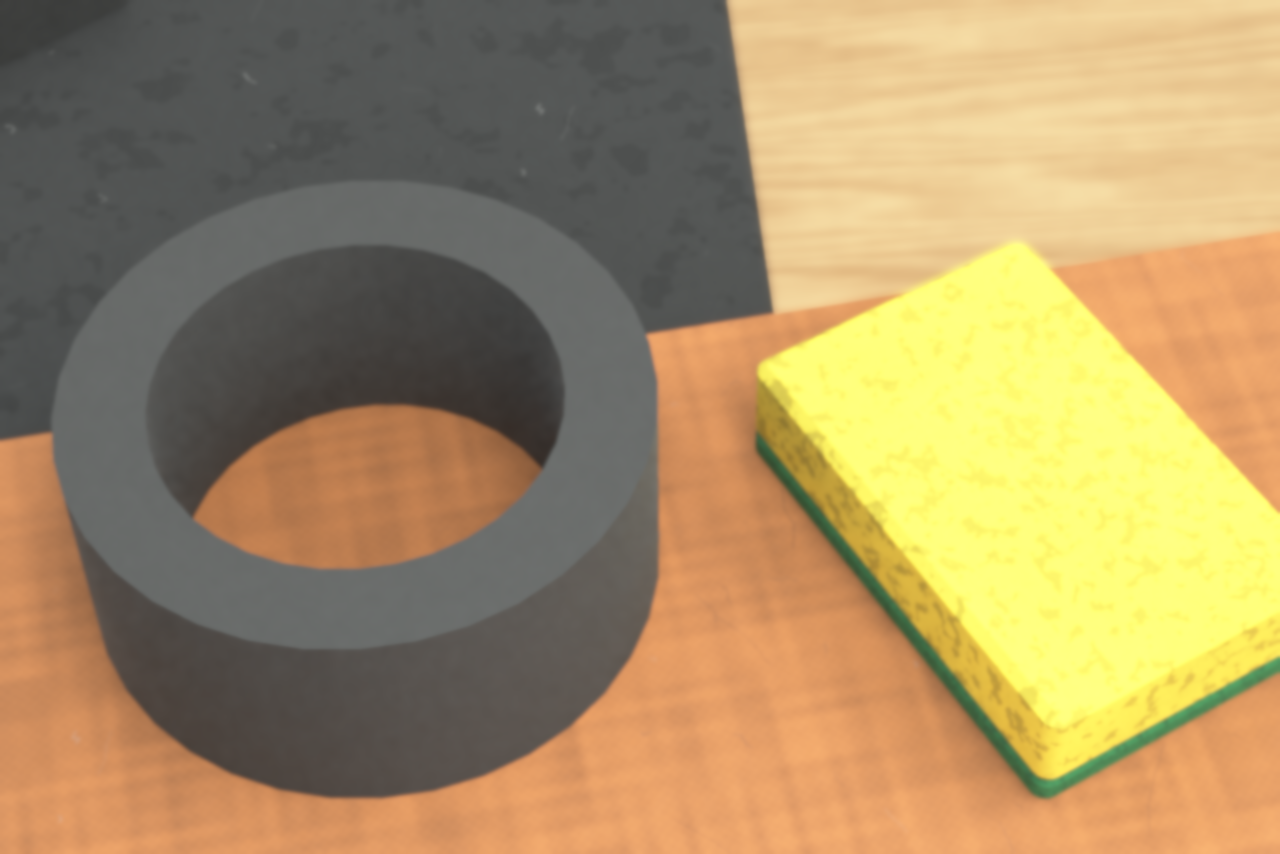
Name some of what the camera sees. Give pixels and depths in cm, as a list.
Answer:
- sponge (1029,515): 52.6 cm

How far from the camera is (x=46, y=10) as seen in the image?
0.642 meters

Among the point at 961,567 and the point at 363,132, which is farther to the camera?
the point at 363,132

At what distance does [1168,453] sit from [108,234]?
231 mm

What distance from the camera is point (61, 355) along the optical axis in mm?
592

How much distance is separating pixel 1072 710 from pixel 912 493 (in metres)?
0.054

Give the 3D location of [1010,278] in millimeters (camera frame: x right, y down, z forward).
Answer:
(73, -29, 563)

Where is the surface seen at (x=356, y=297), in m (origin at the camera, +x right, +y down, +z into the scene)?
(-0.055, -0.025, 0.553)

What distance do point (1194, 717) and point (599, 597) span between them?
11.3cm

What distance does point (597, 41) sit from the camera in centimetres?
64.9

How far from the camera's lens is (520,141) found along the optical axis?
24.76 inches

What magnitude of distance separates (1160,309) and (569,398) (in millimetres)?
144

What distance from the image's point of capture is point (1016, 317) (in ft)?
1.825

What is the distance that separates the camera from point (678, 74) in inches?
25.26

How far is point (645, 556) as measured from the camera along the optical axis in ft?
1.729

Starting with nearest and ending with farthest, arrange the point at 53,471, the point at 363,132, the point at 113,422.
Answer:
the point at 113,422
the point at 53,471
the point at 363,132

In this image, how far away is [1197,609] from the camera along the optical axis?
1.681ft

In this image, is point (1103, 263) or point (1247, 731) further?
point (1103, 263)
